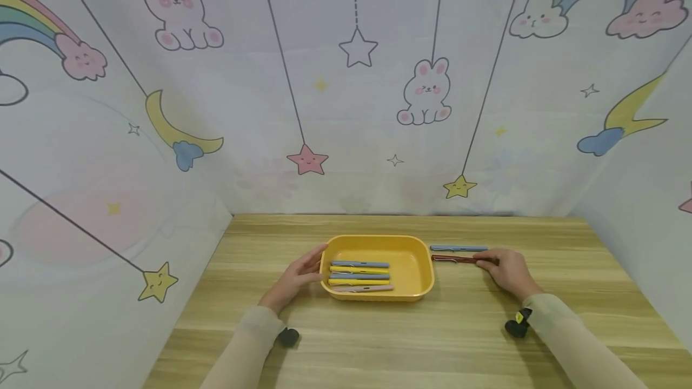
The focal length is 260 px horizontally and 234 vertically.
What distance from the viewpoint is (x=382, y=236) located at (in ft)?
2.162

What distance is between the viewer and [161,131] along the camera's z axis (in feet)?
1.830

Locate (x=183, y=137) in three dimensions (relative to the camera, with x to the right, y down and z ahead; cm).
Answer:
(-39.1, -14.7, 61.9)

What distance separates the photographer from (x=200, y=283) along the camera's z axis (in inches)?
24.68

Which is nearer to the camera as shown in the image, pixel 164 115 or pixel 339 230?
pixel 164 115

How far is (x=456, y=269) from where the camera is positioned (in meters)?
0.631

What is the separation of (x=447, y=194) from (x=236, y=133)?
0.567 metres

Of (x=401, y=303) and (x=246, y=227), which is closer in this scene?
(x=401, y=303)

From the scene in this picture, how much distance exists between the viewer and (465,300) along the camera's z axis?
0.576m

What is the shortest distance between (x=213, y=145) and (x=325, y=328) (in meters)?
0.527

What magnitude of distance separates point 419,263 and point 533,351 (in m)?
0.266

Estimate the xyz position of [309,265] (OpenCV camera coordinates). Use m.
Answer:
(-0.095, 0.182, 0.604)

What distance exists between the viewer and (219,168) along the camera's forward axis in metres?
0.687

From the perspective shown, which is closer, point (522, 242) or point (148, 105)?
point (148, 105)

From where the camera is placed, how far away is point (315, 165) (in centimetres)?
68.1

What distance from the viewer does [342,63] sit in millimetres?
494

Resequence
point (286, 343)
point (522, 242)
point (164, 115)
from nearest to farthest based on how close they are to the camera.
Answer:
point (286, 343) < point (164, 115) < point (522, 242)

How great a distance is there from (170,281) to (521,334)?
70.1cm

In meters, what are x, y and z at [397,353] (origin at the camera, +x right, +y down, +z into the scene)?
(0.090, 0.336, 0.503)

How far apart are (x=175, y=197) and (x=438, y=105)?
605 mm

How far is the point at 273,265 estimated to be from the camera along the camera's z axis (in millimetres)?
669

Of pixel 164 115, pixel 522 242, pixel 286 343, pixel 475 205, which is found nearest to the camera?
pixel 286 343

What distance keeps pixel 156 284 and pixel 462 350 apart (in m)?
0.611
